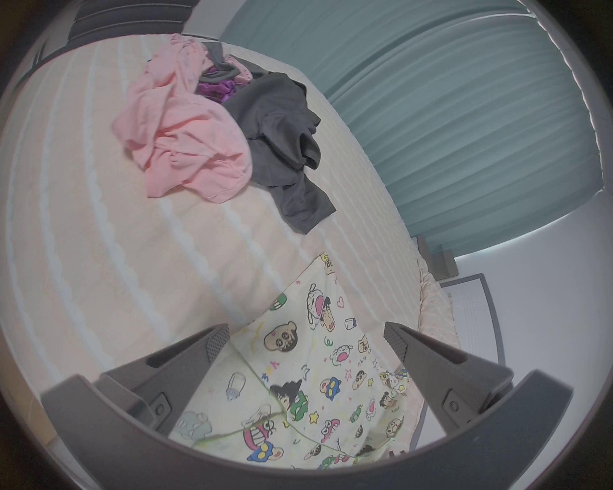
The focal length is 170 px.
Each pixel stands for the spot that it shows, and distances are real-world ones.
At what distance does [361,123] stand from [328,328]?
1.38 meters

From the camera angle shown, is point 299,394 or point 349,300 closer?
point 299,394

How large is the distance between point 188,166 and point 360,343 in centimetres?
43.0

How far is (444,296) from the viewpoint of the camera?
86.4 cm

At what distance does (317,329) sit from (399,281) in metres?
0.50

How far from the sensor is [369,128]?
3.408 feet

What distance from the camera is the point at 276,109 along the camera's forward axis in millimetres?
255

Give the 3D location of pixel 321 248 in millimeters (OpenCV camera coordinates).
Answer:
(32, 6, 331)

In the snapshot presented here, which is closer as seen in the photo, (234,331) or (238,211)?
(234,331)

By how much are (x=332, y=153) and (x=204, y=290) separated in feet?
1.89

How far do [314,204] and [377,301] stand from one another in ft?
1.05

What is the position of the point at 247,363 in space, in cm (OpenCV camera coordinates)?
(-7.0, 14.3, 16.7)

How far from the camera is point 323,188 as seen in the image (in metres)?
0.41

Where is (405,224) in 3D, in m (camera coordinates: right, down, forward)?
(0.903, -0.193, 1.344)

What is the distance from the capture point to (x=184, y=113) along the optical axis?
138 mm

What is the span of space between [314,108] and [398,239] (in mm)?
761

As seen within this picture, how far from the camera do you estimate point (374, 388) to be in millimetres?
306

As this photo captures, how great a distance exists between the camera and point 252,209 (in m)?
0.25

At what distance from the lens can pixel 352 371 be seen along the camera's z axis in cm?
27.8

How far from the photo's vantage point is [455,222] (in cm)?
112.6

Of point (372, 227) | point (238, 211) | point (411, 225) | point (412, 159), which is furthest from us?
point (411, 225)

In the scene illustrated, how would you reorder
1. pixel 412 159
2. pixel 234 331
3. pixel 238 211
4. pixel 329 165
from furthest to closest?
pixel 412 159, pixel 329 165, pixel 238 211, pixel 234 331
